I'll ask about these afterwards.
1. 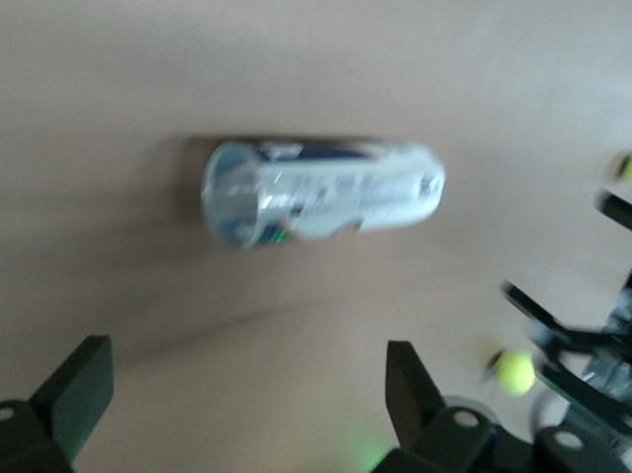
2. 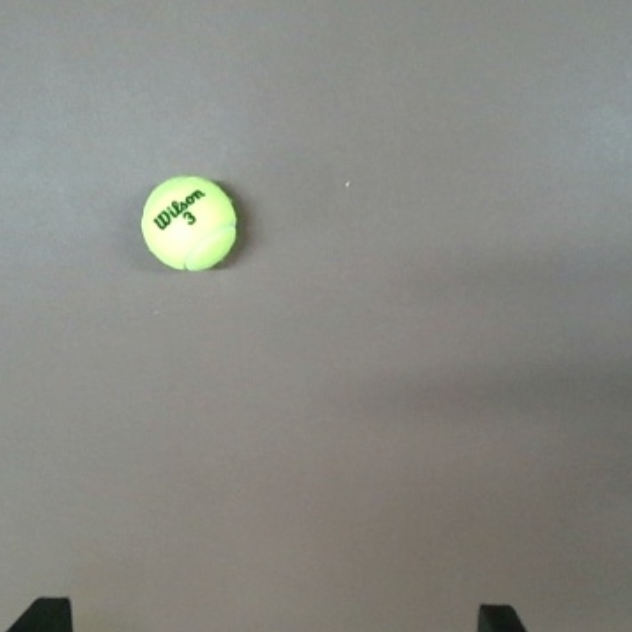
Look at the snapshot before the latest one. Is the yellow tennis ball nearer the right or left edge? Right.
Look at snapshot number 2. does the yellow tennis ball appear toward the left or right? Left.
